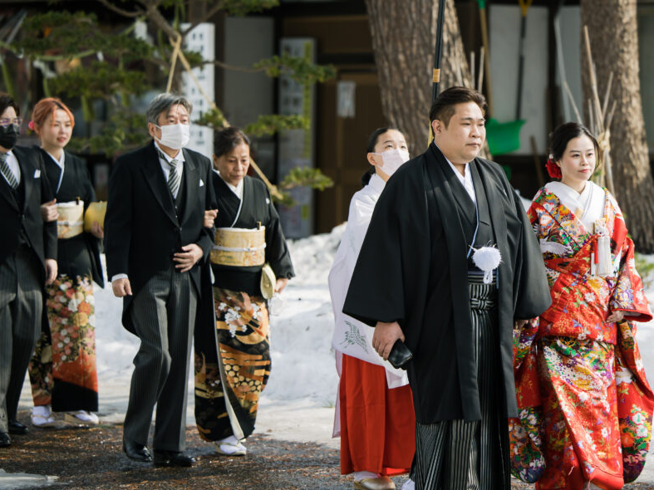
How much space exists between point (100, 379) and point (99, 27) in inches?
365

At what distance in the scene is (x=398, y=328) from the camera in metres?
7.83

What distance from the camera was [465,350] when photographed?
25.5 feet

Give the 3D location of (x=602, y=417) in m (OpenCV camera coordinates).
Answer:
(1.25, 0.78, 9.22)

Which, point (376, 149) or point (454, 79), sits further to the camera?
point (454, 79)

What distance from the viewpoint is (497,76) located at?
24.5 m

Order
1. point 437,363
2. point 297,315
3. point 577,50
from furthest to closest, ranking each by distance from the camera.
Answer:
point 577,50 → point 297,315 → point 437,363

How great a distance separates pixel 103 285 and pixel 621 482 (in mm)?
5354

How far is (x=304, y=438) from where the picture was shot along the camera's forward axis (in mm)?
12085

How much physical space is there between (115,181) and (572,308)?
9.48ft

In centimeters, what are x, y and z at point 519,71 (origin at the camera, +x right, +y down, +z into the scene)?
(233, -210, 2456)

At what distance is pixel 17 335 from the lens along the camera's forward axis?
12.0m

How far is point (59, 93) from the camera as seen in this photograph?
22.6m

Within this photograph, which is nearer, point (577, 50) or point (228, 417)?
point (228, 417)

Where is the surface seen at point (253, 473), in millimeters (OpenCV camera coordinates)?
(-380, 1189, 10564)

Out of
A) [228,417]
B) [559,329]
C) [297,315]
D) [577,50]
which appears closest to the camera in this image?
[559,329]

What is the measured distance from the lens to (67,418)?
503 inches

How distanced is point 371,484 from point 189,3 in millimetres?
12517

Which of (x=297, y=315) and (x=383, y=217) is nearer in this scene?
(x=383, y=217)

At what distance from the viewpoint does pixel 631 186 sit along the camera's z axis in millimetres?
20003

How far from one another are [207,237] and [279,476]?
148cm

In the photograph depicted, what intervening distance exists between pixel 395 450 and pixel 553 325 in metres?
1.05

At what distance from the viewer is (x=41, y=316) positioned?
1255 cm
